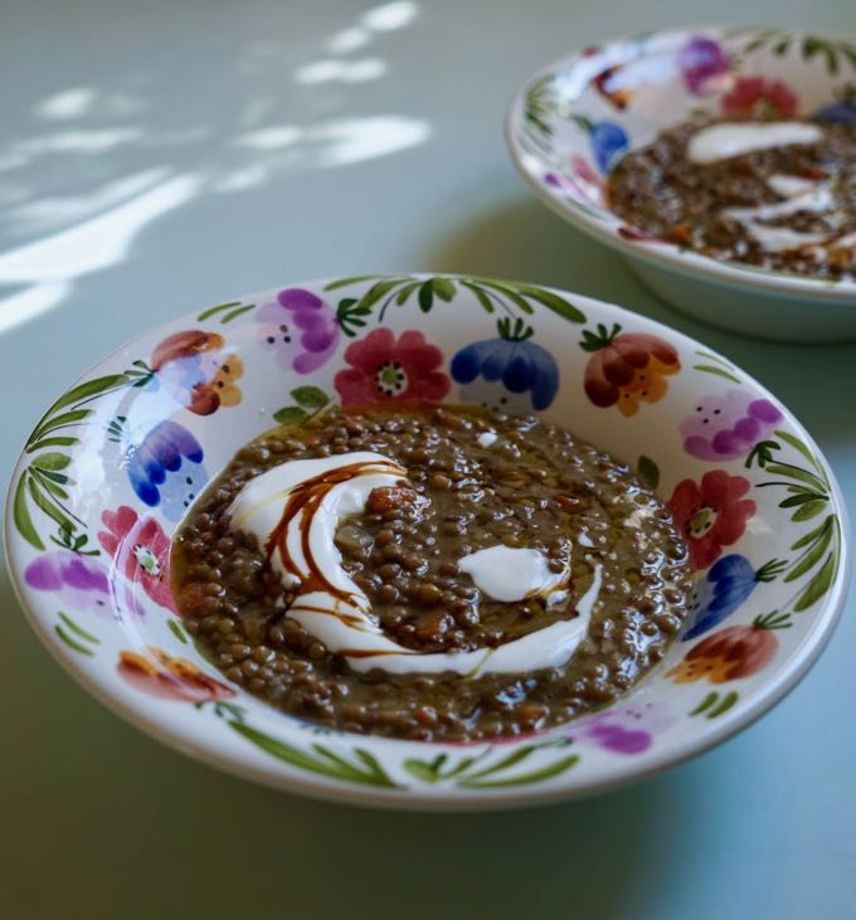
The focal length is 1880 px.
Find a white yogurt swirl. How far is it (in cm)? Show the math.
Location: (346, 608)
Opposite edges: (233, 502), (570, 653)
Apparent size = sqrt((570 - 233)**2 + (653 - 502)**2) = 369 px
True size ~ 9.9 cm
Depth = focal length * true size / apparent size = 1880 * 9.9 / 369 = 50.4 cm
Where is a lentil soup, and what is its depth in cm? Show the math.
Location: (429, 574)
Opposite edges: (173, 563), (686, 582)
Apparent size = sqrt((686 - 173)**2 + (582 - 563)**2) = 513 px
True size ~ 13.7 cm
Depth = focal length * true size / apparent size = 1880 * 13.7 / 513 = 50.2 cm
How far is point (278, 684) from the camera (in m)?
0.472
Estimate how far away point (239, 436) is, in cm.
55.7
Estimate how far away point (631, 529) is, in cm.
52.6
